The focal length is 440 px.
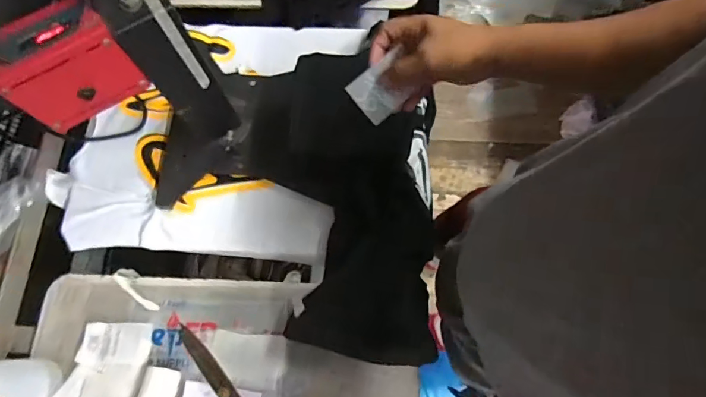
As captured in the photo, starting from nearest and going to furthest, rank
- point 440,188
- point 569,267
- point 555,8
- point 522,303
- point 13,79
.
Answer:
point 569,267
point 522,303
point 13,79
point 440,188
point 555,8

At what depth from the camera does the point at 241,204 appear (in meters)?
0.690

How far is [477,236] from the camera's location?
0.449 meters

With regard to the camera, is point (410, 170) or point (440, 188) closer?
point (410, 170)

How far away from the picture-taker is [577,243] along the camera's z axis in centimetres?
29.0

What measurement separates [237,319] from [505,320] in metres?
0.415

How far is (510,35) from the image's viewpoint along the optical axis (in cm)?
43.2

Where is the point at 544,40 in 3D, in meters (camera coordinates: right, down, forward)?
(0.187, -0.155, 0.428)

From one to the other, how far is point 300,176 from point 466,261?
294 mm

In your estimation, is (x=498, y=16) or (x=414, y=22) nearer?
(x=414, y=22)

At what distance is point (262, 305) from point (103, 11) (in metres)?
0.422

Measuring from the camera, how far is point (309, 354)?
0.625 meters

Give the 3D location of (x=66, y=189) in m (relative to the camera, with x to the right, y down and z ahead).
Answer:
(-0.476, -0.015, 0.725)

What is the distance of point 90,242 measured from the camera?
0.675m

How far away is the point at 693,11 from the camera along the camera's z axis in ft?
1.266

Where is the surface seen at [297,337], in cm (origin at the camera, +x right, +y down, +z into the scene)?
(-7.6, 18.9, 59.3)

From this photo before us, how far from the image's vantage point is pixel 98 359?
0.614 metres

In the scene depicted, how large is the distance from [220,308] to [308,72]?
0.369 meters

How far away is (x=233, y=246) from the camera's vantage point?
680 millimetres

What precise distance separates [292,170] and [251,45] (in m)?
0.287

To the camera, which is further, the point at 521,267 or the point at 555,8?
the point at 555,8

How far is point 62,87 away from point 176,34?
0.129 m

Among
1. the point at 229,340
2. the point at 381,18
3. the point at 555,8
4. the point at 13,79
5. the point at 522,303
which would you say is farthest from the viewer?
the point at 555,8
